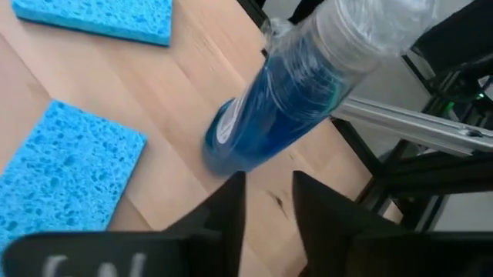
Please state the horizontal and vertical adjustment that aligns the gripper's axis with the blue sponge at (131, 19). Measure in m. 0.104 metres left; 0.079 metres up
From the fingertips, how would one move along the gripper's axes to arrive at the bottle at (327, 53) (m)? 0.017 metres right; 0.054 metres up; 0.006 metres back
Tell me whether the jaws would still fall short of the blue sponge at (131, 19) once pushed 0.08 metres along their axis. (Y/N) Y
